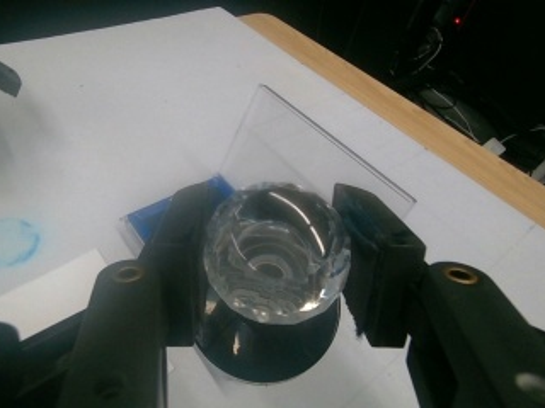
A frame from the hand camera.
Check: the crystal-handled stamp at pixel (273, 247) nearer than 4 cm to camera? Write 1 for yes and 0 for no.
0
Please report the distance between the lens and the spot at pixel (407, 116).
48.3 cm
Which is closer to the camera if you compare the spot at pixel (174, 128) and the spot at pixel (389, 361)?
the spot at pixel (389, 361)
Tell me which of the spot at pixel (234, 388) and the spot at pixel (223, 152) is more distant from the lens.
the spot at pixel (223, 152)
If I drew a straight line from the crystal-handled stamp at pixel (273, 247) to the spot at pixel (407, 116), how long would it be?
44.8 cm
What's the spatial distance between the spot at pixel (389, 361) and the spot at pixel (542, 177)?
165.7 cm
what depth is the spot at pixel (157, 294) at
6.4 cm
